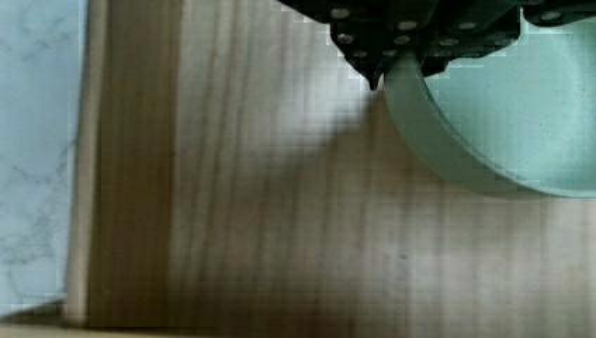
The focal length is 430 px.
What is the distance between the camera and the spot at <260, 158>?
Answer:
25.1 cm
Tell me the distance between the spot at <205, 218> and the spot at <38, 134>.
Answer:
14.3 cm
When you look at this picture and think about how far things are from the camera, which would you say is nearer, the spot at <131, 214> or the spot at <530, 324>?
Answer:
the spot at <131, 214>
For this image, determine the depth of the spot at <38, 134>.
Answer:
29.5 cm
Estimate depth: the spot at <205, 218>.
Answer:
24.7 cm
